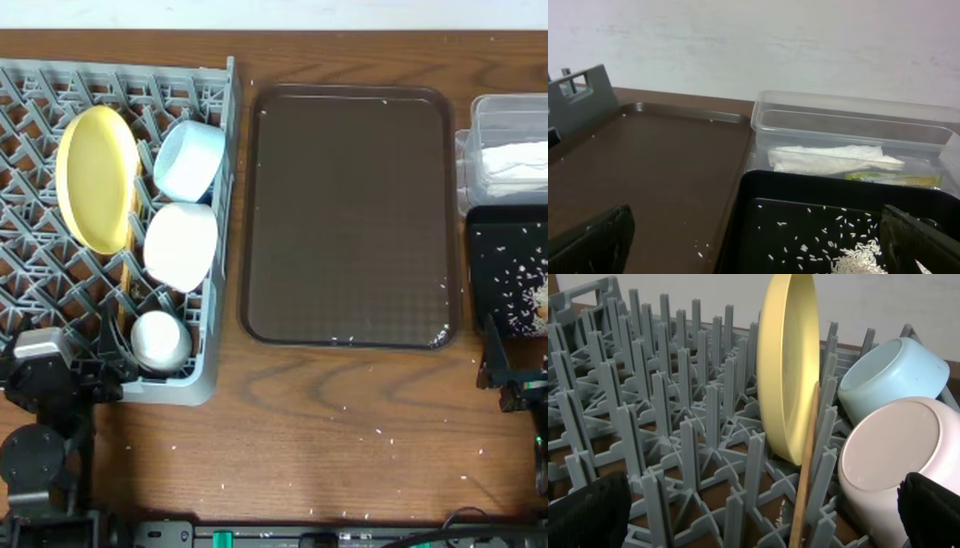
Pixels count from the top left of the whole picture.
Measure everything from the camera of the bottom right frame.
The left/right gap between the gripper fingers and the chopstick at (803, 474) measures 3.3 cm to the right.
